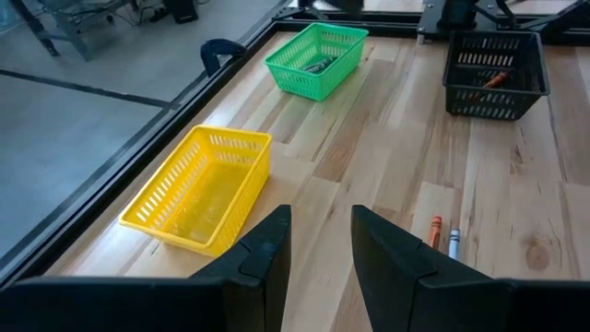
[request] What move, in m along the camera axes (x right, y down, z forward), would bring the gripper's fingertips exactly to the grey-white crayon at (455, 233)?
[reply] [0.144, 0.044, 0.178]
